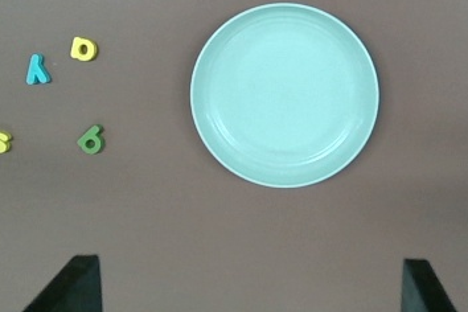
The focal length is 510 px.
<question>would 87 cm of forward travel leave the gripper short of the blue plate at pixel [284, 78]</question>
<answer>nope</answer>
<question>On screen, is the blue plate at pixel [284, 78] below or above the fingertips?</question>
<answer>above</answer>
